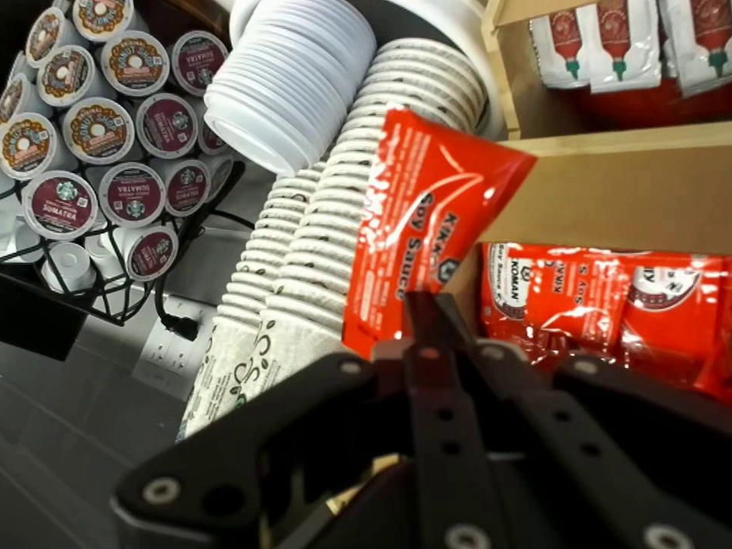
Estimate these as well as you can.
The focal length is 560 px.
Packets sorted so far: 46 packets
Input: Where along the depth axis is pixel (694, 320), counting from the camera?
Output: 9.3 inches
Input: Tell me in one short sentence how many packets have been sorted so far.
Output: So far, 46 packets have been sorted.
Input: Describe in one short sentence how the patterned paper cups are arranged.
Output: The patterned paper cups are nested inside one another in long stacks.
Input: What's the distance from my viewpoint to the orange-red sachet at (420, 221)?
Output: 6.3 inches
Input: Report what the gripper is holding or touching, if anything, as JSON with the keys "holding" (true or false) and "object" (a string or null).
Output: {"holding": true, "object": "red soy sauce packet"}
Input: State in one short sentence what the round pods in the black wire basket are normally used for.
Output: They are normally used to brew single cups of coffee in a pod machine.
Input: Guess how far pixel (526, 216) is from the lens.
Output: 9.9 inches
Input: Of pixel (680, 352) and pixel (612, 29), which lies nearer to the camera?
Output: pixel (680, 352)
